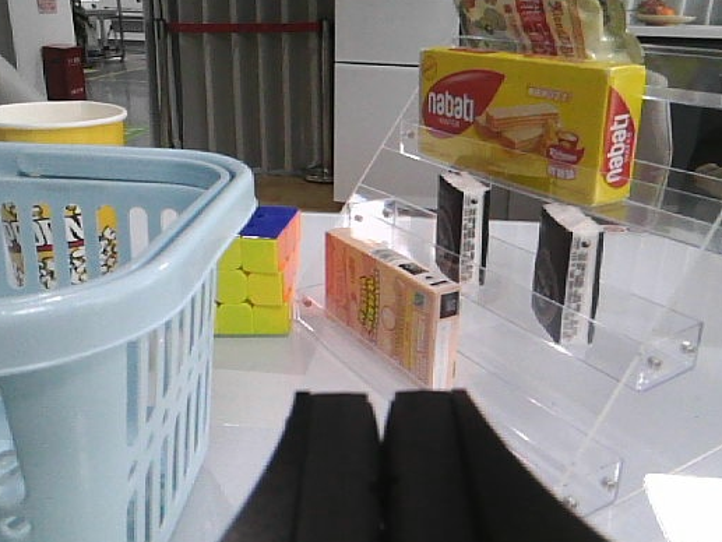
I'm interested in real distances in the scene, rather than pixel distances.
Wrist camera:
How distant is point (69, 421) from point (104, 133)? Estimated: 0.373 metres.
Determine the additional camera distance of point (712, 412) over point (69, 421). Depth difference is 0.264 metres.
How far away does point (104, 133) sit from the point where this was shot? Around 0.554 metres.
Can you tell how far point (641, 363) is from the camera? Around 0.373 metres.
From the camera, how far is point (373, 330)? 0.547 metres.
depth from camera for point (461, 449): About 0.097 metres.
